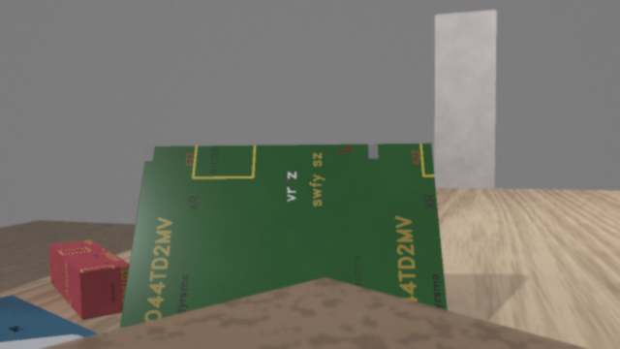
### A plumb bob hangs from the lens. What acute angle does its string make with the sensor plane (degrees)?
4 degrees

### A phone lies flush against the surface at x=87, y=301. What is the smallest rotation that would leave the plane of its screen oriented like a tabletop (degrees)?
90 degrees

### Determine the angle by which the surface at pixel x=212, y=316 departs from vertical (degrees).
90 degrees

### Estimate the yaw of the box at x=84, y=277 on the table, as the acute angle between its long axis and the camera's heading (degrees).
35 degrees

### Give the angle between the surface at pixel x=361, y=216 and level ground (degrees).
62 degrees

